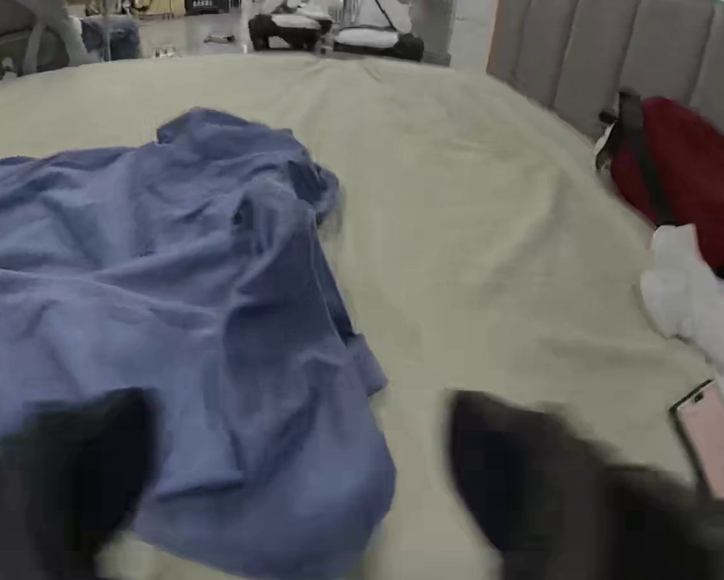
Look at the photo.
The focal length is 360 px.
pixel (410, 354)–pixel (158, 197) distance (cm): 22.9
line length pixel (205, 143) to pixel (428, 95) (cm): 46.7
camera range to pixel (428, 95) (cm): 59.6
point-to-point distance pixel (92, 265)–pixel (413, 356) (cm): 22.5
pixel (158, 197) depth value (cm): 25.3
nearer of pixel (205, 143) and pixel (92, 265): pixel (92, 265)
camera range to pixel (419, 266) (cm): 26.5
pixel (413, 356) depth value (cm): 21.0
